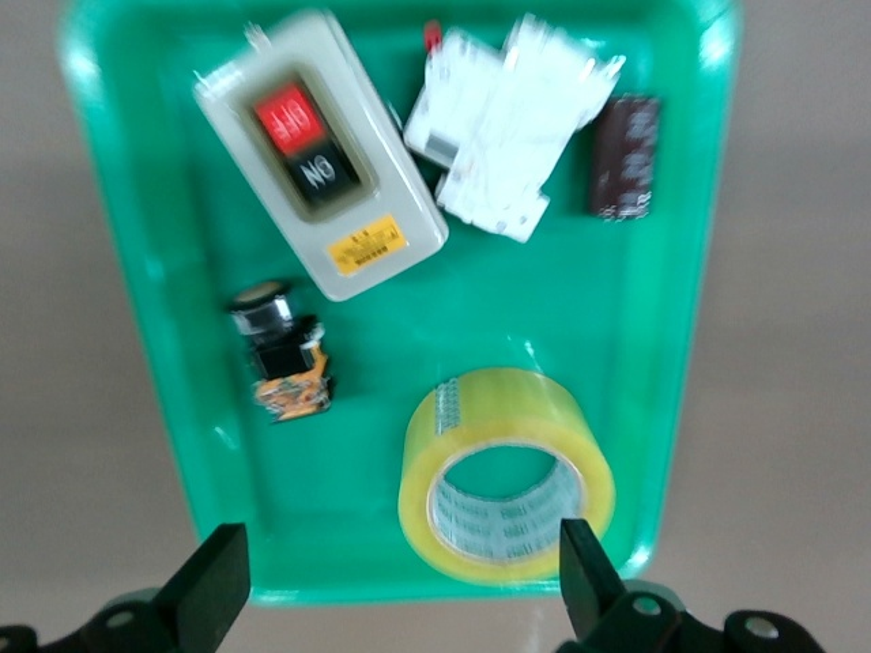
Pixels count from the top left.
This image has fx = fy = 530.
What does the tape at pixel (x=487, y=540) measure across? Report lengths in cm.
10.5 cm

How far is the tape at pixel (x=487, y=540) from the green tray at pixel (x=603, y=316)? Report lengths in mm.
142 mm

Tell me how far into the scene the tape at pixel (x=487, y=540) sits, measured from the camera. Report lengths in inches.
11.8 in

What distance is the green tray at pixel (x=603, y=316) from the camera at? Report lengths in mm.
279 mm

